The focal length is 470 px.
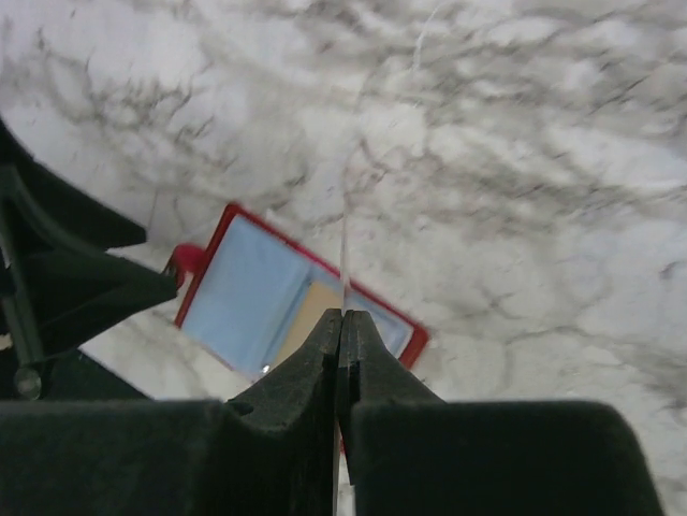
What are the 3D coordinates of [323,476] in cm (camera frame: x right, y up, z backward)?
(-0.3, -3.3, -6.9)

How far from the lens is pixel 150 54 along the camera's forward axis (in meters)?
0.329

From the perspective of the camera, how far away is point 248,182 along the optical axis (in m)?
0.313

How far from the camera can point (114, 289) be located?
259mm

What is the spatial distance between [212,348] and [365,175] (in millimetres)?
160

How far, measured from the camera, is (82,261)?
0.778ft

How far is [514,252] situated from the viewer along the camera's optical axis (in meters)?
0.255

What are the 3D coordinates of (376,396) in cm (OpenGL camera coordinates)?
(0.6, -2.4, -8.0)

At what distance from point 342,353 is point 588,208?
0.193 m

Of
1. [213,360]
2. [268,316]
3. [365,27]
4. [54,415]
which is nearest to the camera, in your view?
[54,415]

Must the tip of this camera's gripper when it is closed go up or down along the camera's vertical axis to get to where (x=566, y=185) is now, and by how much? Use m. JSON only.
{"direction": "up", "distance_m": 0.058}

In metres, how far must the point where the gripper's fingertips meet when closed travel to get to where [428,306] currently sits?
0.138

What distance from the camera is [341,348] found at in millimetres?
108

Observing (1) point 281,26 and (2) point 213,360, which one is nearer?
(1) point 281,26

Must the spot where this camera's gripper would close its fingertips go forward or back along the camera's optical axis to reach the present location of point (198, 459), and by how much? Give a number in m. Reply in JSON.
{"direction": "back", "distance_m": 0.117}

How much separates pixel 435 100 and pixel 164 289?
0.193m

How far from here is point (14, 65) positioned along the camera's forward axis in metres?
0.378

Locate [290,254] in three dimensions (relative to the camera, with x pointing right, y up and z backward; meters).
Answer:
(-0.033, 0.002, -0.298)

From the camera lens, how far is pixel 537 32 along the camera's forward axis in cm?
23.8

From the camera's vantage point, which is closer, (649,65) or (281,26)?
(649,65)

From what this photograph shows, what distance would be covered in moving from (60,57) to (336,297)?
281mm

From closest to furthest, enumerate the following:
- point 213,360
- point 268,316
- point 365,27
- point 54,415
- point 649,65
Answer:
point 54,415
point 649,65
point 365,27
point 268,316
point 213,360

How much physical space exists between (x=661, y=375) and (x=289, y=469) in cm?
25.7

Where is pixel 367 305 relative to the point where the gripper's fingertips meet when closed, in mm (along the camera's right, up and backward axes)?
(14, -10, -140)

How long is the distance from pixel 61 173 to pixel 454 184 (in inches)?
12.02

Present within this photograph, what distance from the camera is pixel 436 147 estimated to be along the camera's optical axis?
26.5 cm
